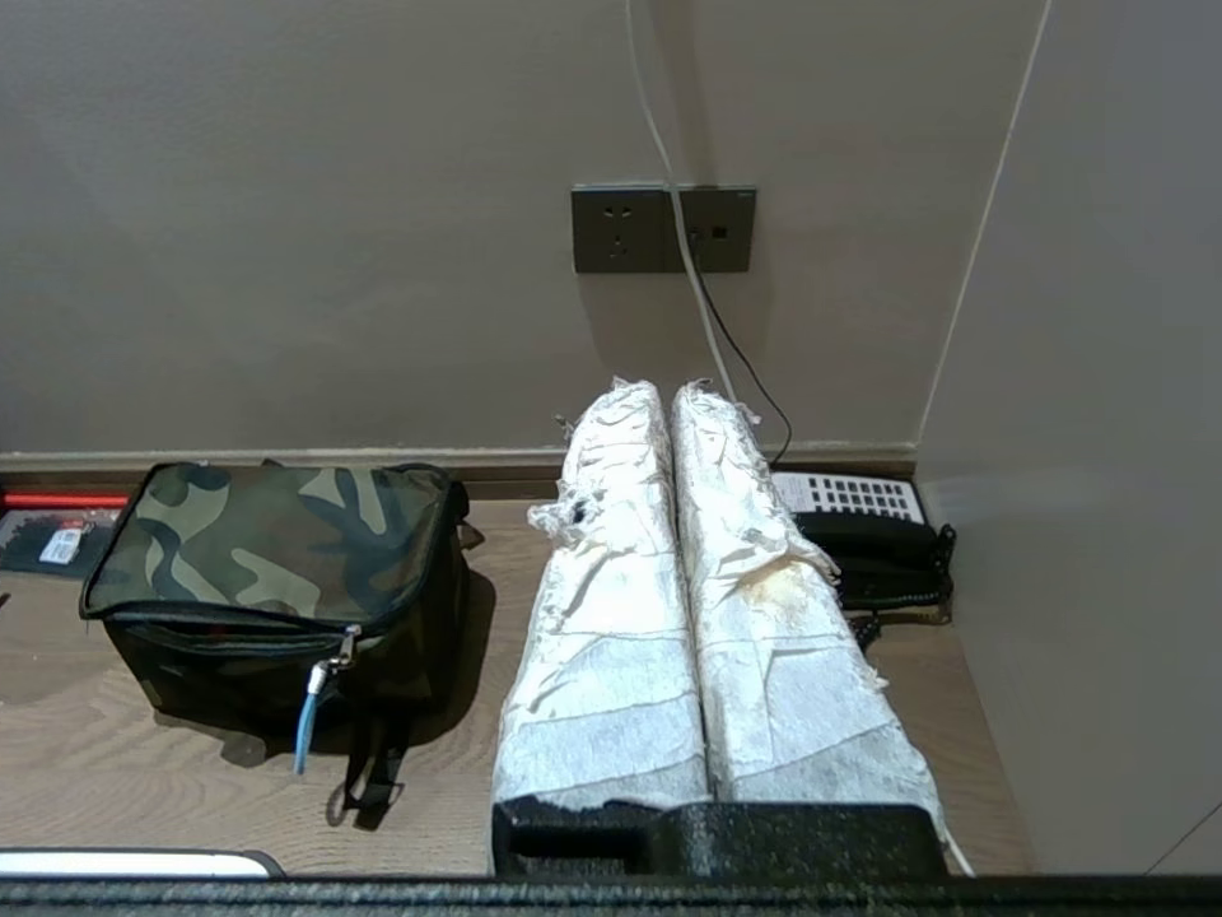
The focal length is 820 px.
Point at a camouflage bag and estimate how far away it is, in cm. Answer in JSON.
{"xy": [267, 541], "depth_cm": 77.1}
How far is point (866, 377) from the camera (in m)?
0.928
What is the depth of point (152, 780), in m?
0.791
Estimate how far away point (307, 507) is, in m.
0.802
